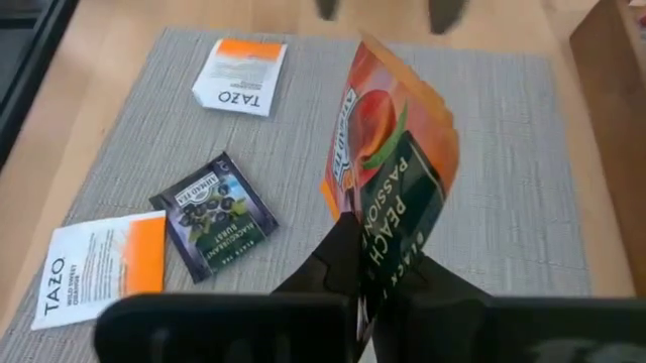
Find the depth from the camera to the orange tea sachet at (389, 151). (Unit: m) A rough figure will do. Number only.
0.08
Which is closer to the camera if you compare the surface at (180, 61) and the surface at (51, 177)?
surface at (51, 177)
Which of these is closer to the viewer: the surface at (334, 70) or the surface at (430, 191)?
surface at (430, 191)
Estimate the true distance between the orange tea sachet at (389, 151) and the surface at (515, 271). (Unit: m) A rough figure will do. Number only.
0.18
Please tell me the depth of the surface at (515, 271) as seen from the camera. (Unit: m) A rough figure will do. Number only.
0.21
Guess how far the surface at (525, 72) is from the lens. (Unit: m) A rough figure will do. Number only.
0.28
